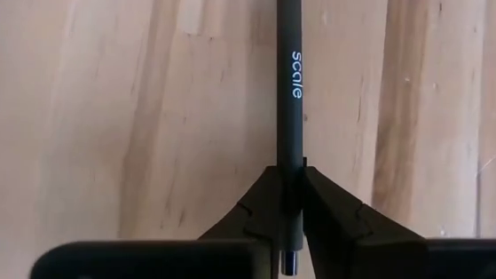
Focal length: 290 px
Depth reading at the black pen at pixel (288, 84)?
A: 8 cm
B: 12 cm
A

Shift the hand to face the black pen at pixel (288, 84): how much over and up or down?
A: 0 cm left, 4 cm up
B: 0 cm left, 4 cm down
A

